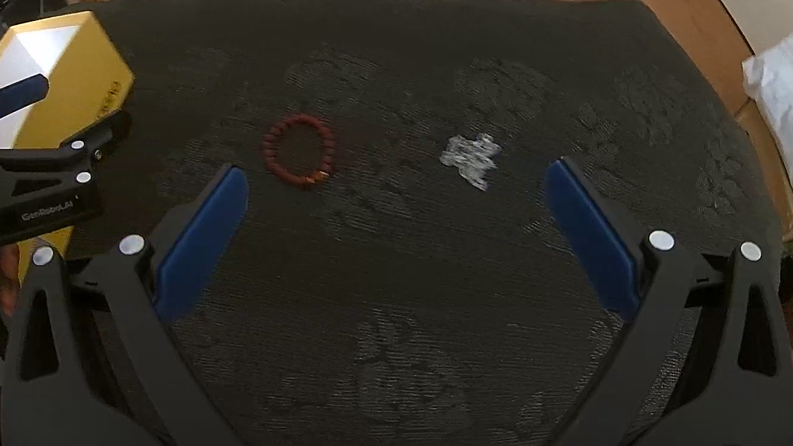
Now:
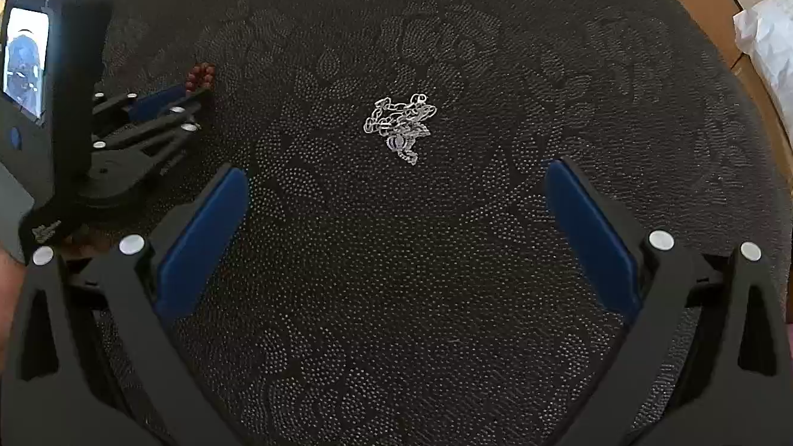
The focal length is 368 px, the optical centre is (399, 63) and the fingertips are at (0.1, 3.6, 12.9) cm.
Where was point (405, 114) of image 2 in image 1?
[474, 149]
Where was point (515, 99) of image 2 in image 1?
[557, 139]
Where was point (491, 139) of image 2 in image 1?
[537, 172]
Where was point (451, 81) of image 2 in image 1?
[509, 124]
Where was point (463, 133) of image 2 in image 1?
[517, 166]
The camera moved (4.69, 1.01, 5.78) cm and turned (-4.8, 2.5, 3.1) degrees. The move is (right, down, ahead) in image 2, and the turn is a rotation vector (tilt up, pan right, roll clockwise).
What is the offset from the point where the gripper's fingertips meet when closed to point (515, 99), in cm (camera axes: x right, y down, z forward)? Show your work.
In image 1: (557, 139)
Lens distortion: too large to triangulate
Estimated depth ≈ 23.6 cm
Right of the camera ≈ 7.7 cm
Down from the camera ≈ 2.4 cm
From the fingertips = (right, down, depth) − fingertips = (7.7, 2.4, 23.6) − (0.1, 3.6, 12.9) = (7.6, -1.2, 10.7) cm
Would the fingertips close on that exact spot? no
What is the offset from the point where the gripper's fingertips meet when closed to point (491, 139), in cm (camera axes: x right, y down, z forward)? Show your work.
In image 1: (537, 172)
Lens distortion: too large to triangulate
Estimated depth ≈ 22.0 cm
Right of the camera ≈ 5.7 cm
Down from the camera ≈ 4.7 cm
From the fingertips = (right, down, depth) − fingertips = (5.7, 4.7, 22.0) − (0.1, 3.6, 12.9) = (5.6, 1.1, 9.1) cm
Would the fingertips close on that exact spot? no
